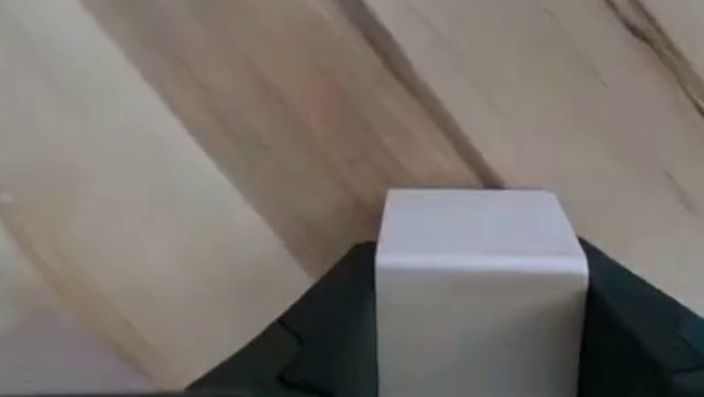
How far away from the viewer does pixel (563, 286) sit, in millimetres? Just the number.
86

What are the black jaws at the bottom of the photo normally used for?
Gripping and holding objects

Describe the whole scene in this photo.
A pale, box-shaped object with smooth faces sits at the bottom of the view, between dark gripper fingers. Behind it is a light wooden surface with darker brown streaks running diagonally. No other separate objects are plain to see.

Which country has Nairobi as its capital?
Kenya

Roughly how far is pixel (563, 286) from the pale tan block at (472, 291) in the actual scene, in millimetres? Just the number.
13

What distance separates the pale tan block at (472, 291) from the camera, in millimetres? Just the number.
89

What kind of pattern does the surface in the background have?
It has a wood-grain pattern with light and darker brown bands running diagonally.

